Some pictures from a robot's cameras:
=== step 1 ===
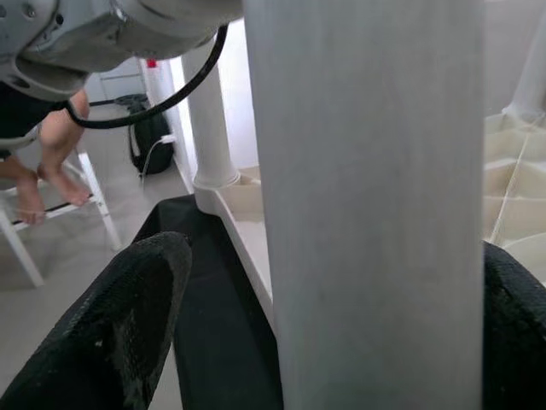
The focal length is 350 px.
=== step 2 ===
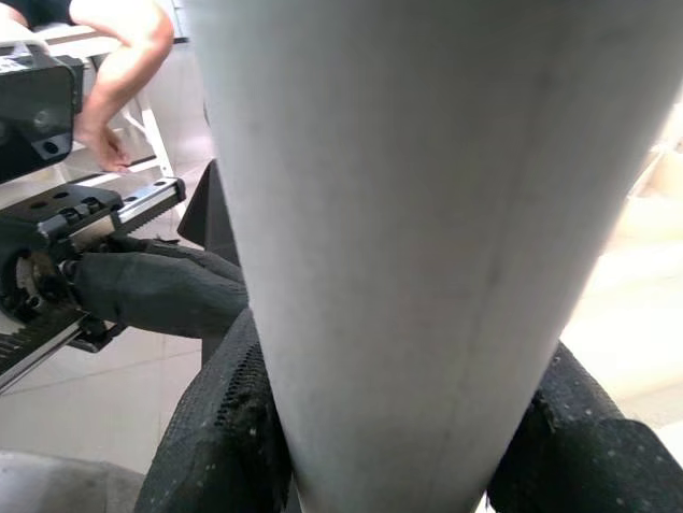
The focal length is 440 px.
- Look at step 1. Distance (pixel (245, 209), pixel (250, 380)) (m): 0.183
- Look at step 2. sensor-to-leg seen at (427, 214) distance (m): 0.040
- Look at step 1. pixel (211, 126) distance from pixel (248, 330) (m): 0.216
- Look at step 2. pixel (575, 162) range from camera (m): 0.039
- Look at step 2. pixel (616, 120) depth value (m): 0.038
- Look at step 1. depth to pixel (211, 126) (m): 0.373
